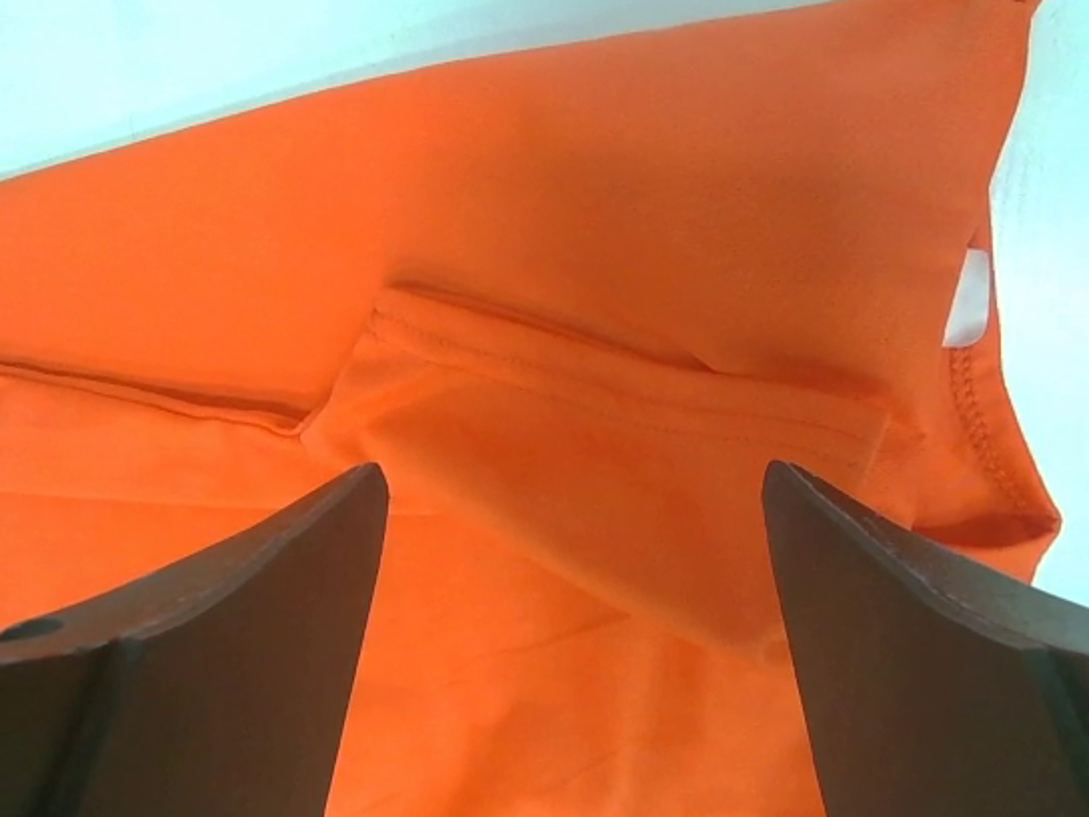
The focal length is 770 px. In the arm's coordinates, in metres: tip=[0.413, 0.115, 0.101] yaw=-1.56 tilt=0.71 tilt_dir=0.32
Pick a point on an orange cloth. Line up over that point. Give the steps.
Orange cloth: at (575, 283)
Spot straight below the gripper: (666, 374)
Error right in the picture ≈ -0.030 m
Error up in the picture ≈ 0.025 m
Picture right, in the arm's axes = (cos(yaw), sin(yaw)) = (cos(-1.56), sin(-1.56)) = (0.011, -1.000)
Picture up, in the arm's axes = (-sin(yaw), cos(yaw)) = (1.000, 0.011)
Move = error right * picture right + error up * picture up = -0.030 * (0.011, -1.000) + 0.025 * (1.000, 0.011) = (0.025, 0.030) m
Target = tip + move = (0.413, 0.115) + (0.025, 0.030) = (0.438, 0.145) m
Length of the move = sqrt(0.025^2 + 0.030^2) = 0.039 m
Already lined up (within 0.02 m)? 0.039 >= 0.02, so no
